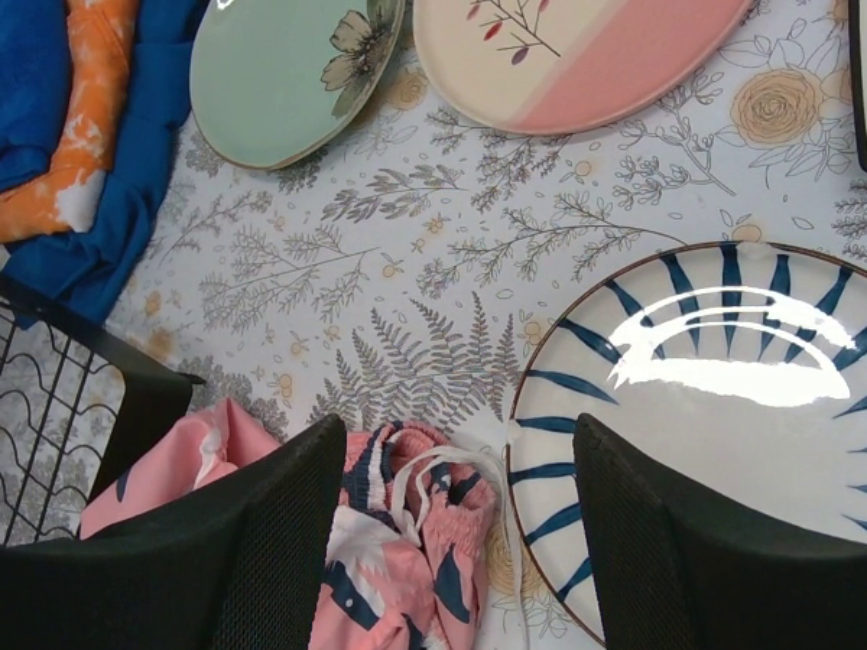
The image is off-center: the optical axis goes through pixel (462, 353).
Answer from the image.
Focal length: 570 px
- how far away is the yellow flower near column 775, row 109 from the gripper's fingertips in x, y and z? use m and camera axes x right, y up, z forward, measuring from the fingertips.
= (0.154, 0.138, 0.125)
